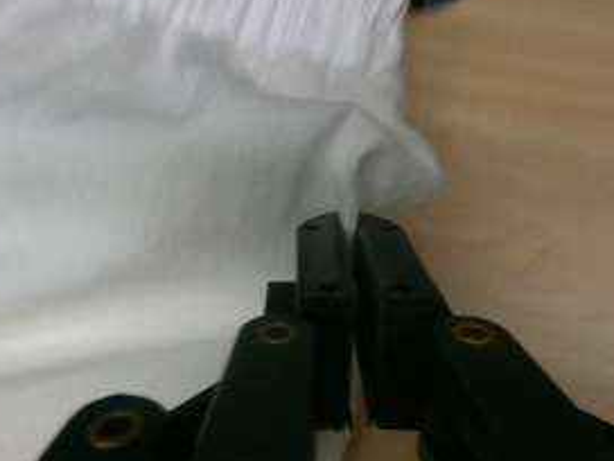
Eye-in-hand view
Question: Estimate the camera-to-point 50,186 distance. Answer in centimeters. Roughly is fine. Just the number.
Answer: 14

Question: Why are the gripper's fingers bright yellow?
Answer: They aren't yellow; the gripper's fingers are black.

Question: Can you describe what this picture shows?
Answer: A black gripper is pinching the edge of a white fabric item with a gathered band, lying on a light wood-coloured surface.

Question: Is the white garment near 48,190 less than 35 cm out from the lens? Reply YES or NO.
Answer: YES.

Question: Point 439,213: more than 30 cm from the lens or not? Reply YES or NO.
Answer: NO.

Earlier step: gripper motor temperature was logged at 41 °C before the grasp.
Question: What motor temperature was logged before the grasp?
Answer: 41 °C

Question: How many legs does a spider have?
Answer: Eight legs

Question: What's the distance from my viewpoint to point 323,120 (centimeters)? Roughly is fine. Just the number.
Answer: 13

